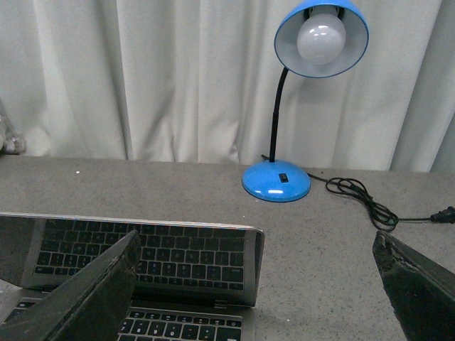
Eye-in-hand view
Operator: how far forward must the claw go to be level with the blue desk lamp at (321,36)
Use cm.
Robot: approximately 30.7 centimeters
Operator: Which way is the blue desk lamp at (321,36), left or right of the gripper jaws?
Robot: right
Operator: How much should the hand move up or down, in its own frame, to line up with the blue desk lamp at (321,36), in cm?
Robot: 4.3 centimeters up
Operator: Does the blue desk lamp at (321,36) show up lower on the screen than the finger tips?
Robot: no
